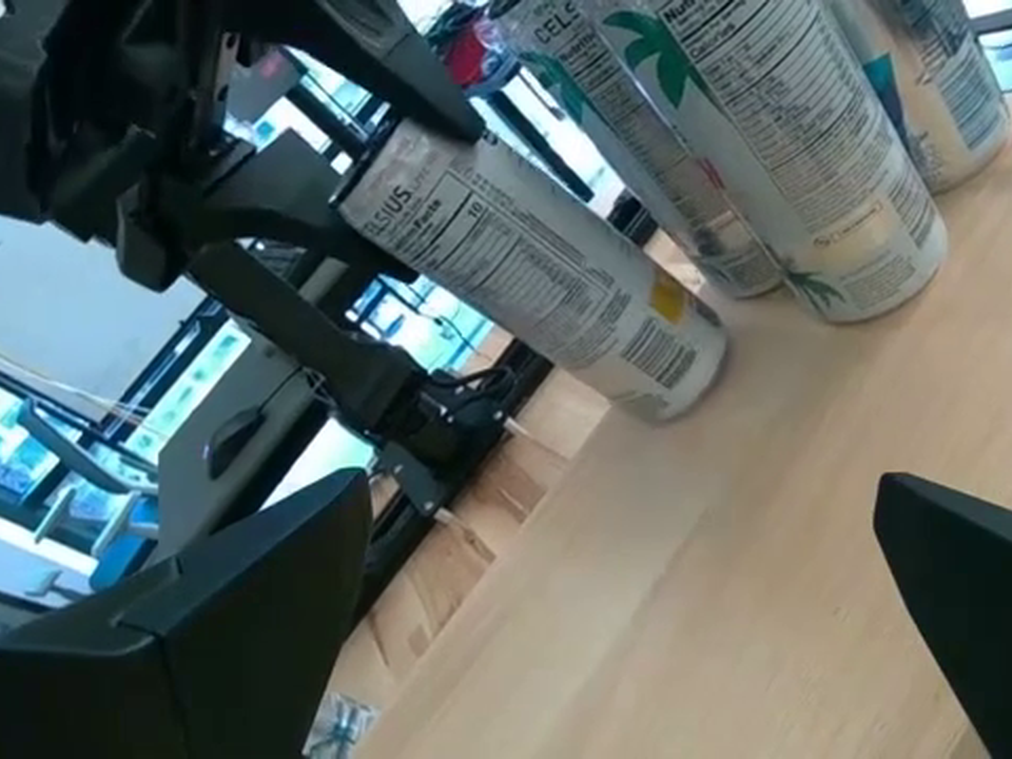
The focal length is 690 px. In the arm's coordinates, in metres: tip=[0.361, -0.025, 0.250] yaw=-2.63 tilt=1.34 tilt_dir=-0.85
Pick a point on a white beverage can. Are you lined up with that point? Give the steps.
White beverage can: pixel (530, 241)
Where the gripper would land if lowered vertically: (934, 732)
Gap right in the picture ≈ -0.034 m
Gap up in the picture ≈ 0.129 m
Picture right, in the arm's axes = (cos(yaw), sin(yaw)) = (cos(-2.63), sin(-2.63)) = (-0.872, -0.490)
Picture up, in the arm's axes = (-sin(yaw), cos(yaw)) = (0.490, -0.872)
Move = gap right * picture right + gap up * picture up = -0.034 * (-0.872, -0.490) + 0.129 * (0.490, -0.872) = (0.093, -0.096) m
Goal = tip + move = (0.361, -0.025) + (0.093, -0.096) = (0.454, -0.121) m
Length of the move = sqrt(0.093^2 + (-0.096)^2) = 0.134 m
Lined up (within 0.02 m)? 0.134 >= 0.02, so no
